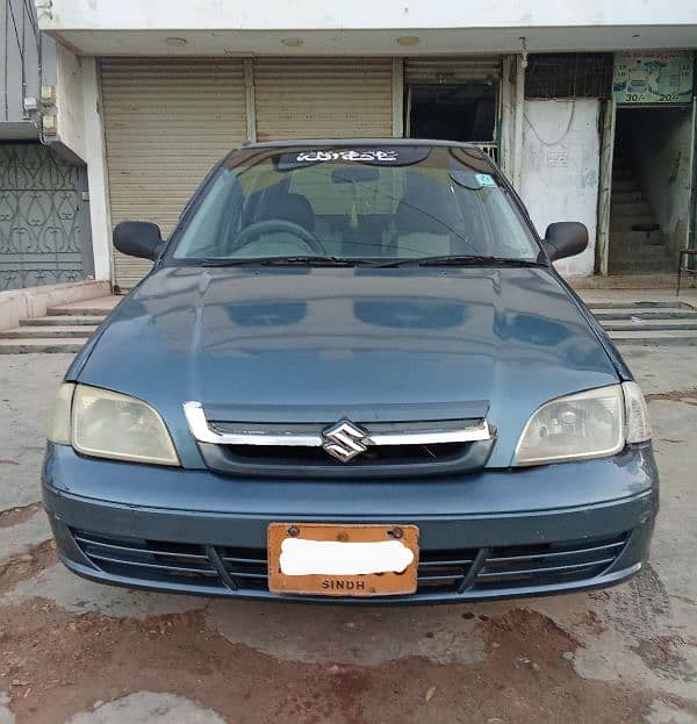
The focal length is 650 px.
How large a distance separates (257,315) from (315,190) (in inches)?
43.2

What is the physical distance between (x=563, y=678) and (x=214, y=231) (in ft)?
6.77

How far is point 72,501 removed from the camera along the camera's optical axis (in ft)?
5.43

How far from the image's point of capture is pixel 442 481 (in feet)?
5.26

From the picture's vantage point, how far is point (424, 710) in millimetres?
1724

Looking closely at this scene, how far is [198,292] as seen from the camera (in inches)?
86.5

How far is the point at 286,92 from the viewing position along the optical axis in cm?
871

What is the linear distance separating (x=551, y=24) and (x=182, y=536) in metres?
7.73

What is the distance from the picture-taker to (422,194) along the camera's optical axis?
2.86m

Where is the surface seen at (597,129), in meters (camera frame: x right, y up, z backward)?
(3.40, 3.17, -8.86)

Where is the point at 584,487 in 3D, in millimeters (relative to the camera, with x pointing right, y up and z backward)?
(589, -312, -1615)

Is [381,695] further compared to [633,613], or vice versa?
[633,613]

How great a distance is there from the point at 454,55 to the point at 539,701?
8524mm

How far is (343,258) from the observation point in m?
2.51

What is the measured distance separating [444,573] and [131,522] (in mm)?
782

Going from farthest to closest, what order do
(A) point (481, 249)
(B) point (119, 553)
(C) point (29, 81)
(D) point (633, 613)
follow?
1. (C) point (29, 81)
2. (A) point (481, 249)
3. (D) point (633, 613)
4. (B) point (119, 553)

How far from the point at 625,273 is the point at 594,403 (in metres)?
8.66

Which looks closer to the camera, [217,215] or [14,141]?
[217,215]

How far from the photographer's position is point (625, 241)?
10250mm

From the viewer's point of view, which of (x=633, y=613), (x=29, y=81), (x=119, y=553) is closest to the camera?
(x=119, y=553)

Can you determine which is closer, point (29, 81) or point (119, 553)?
point (119, 553)

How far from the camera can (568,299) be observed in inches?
85.9

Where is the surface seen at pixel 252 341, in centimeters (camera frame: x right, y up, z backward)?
(-27, 6, -184)
